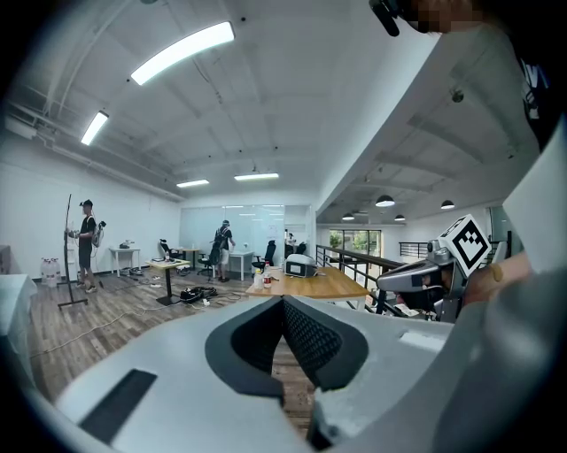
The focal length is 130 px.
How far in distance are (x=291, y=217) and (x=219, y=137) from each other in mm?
3638

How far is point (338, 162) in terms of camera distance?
6.866ft

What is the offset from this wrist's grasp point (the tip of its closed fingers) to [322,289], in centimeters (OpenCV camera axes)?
(33.3, 48.3, 96.1)

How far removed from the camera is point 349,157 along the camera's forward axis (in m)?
1.65

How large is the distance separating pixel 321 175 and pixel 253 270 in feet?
12.06

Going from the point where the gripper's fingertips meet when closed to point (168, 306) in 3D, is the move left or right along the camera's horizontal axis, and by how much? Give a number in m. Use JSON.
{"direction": "left", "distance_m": 1.955}

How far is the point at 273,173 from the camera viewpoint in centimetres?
339.2

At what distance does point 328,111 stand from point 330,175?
1.41 metres

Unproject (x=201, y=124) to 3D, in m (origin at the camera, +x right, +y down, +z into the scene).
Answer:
(-1.953, -2.483, 2.434)

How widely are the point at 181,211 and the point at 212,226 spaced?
6.098ft

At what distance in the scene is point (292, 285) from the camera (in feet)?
3.94

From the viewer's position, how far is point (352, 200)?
623.9cm

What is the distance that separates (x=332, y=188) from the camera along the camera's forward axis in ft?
8.46

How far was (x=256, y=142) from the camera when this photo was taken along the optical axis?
3.32 meters

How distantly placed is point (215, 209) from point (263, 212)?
75.43 inches

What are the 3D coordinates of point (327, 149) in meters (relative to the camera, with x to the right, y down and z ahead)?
(1.005, -1.802, 2.722)

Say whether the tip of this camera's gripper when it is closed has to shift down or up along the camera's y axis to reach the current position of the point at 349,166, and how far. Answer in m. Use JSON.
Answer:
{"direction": "up", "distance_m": 0.915}

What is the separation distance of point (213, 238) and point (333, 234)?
17.527 ft

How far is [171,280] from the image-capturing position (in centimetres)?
289.3

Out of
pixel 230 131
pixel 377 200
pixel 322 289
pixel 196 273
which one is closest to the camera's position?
pixel 322 289

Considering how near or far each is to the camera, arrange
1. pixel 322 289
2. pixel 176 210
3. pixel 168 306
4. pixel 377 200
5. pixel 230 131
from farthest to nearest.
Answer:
pixel 176 210
pixel 377 200
pixel 230 131
pixel 168 306
pixel 322 289

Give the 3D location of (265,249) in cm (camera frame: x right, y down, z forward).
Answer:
(-61.0, 72.7, 448.3)

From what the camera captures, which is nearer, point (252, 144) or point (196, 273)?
point (252, 144)

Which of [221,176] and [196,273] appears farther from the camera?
[221,176]

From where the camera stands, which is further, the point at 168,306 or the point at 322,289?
the point at 168,306

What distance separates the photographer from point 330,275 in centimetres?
148.1

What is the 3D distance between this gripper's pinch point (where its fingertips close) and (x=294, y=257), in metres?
1.44
